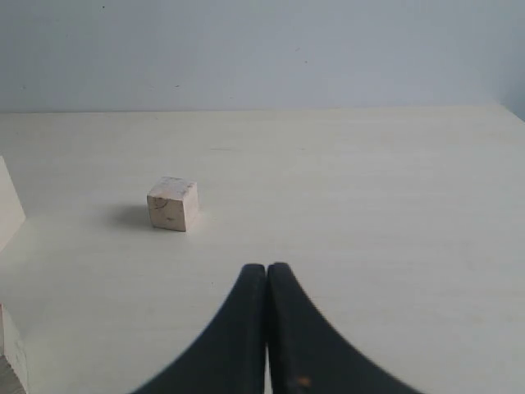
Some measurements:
gripper tip distance to the tiniest cube (m)	0.294
